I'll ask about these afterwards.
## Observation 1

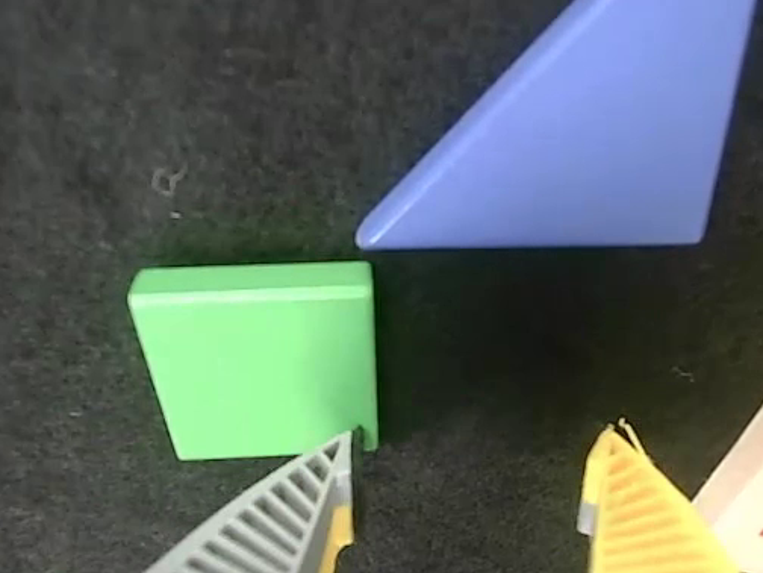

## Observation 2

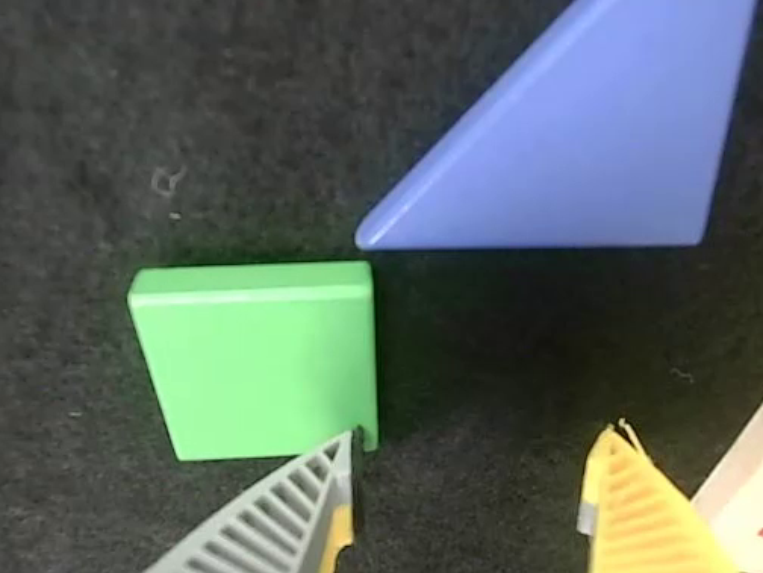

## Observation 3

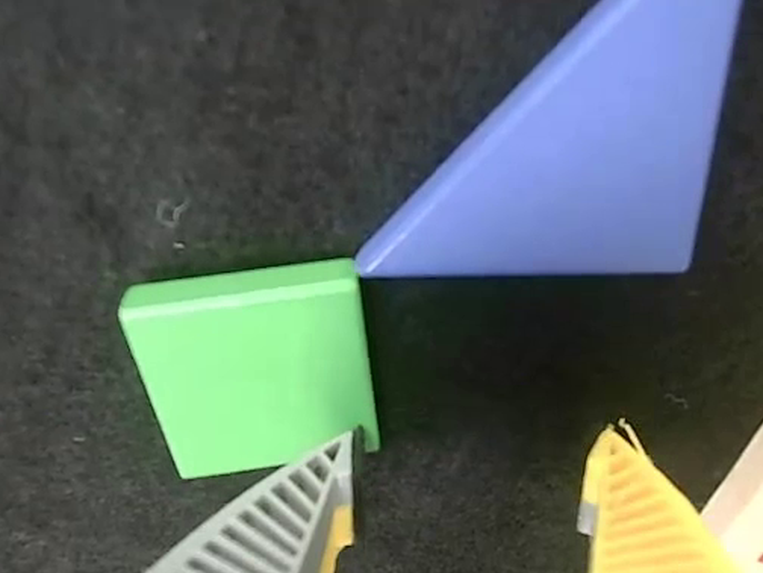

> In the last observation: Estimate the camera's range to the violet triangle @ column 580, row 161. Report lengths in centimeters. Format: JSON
{"answer_cm": 9.1}
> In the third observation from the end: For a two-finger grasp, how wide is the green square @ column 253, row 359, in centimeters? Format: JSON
{"answer_cm": 3.6}
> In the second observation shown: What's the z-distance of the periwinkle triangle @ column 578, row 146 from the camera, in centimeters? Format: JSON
{"answer_cm": 8.8}
